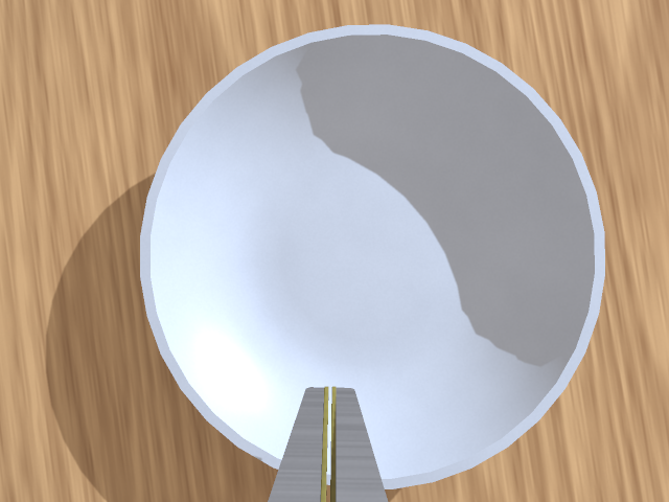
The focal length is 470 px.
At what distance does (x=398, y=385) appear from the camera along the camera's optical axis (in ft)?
0.498

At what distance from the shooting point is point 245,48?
0.161 metres

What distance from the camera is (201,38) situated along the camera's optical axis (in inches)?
6.37

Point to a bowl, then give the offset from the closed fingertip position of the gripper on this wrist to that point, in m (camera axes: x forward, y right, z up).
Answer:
(374, 249), offset (0.036, 0.014, 0.037)

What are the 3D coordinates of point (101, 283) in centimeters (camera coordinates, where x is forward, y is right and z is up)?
(16.1, -8.0, -1.1)

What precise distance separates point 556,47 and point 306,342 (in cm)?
13.1

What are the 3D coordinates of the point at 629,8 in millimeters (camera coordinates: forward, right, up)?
(159, 100, 82)

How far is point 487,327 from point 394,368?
33mm

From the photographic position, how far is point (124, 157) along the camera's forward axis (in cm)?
16.2

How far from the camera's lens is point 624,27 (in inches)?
6.25

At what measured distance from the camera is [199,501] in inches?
6.24

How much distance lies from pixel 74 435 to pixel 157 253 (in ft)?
0.248

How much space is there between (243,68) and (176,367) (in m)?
0.089

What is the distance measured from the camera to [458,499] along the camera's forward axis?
6.17 inches

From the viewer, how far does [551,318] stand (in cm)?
14.1
